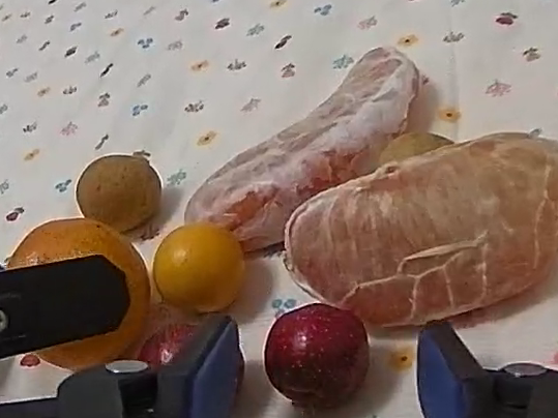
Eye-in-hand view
Q: Supposing the image were spun a quarter turn four times, would the small yellow fruit seen at (198, 264) lie to the left or right of the small dark red fruit seen at (316, 355)?
A: Left.
Q: With only rightward moves allowed in the camera's view, which of the small yellow fruit seen at (198, 264) or the small dark red fruit seen at (316, 355) should be moved to close the gap between them?
A: The small yellow fruit.
